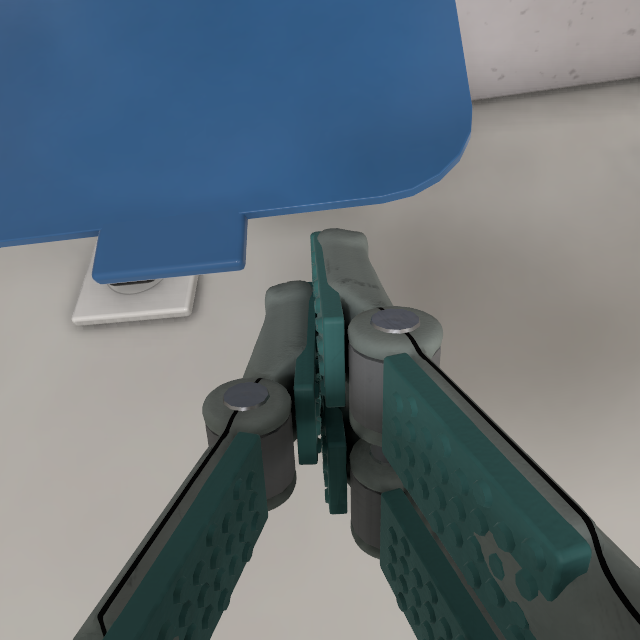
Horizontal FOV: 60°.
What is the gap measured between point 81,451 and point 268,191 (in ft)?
0.748

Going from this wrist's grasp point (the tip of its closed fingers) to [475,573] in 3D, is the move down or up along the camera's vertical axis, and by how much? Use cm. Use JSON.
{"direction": "down", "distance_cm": 2.4}

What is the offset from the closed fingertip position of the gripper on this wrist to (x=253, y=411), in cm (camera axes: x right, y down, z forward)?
(-1.0, 1.0, -4.1)

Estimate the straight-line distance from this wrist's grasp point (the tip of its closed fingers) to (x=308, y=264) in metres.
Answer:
0.249

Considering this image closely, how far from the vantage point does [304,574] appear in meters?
0.268

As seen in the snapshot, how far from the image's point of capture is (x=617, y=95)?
413mm

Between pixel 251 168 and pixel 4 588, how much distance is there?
26.0 cm

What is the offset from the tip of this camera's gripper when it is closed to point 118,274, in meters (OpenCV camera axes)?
(-0.062, -0.019, 0.044)

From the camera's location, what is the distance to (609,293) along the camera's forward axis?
1.058 feet

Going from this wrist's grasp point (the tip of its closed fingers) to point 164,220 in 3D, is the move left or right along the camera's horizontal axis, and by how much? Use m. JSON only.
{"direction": "left", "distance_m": 0.049}

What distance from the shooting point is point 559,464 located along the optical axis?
0.902 feet

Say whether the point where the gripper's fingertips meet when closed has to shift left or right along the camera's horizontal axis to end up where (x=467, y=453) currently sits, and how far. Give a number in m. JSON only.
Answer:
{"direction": "right", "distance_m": 0.017}

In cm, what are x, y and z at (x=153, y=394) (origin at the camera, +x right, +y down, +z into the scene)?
(-10.1, 4.5, 34.0)

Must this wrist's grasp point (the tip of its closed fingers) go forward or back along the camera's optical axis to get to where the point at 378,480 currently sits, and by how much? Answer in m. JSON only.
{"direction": "back", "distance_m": 0.036}

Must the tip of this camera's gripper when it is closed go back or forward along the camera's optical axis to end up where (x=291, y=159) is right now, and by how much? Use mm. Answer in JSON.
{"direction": "forward", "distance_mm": 49}

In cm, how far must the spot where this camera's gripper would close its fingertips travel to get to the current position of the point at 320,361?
3.2

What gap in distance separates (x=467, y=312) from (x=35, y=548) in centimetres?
27.4

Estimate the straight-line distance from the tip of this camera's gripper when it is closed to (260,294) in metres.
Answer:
0.243

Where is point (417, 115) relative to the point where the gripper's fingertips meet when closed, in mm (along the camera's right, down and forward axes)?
(31, -70, 47)

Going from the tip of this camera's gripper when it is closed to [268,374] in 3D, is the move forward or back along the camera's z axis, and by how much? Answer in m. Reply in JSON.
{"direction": "back", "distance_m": 0.029}
